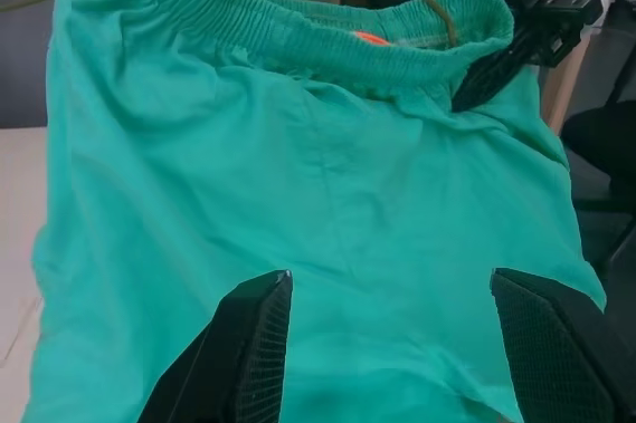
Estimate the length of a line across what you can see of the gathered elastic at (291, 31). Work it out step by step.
Physical size ≈ 18.4 cm
Endpoints: (175, 25), (508, 44)
Size in pixels = √((508 − 175)² + (44 − 25)²) = 334 px
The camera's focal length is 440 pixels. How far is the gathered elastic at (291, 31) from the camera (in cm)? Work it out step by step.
Depth = focal length × physical size / size in pixels = 440 × 18.4 / 334 = 24.2 cm
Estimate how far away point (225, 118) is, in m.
0.221
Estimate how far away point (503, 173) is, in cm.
28.4
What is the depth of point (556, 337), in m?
0.073
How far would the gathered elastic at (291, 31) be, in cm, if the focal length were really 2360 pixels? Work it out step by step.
Depth = focal length × physical size / size in pixels = 2360 × 18.4 / 334 = 130.0 cm
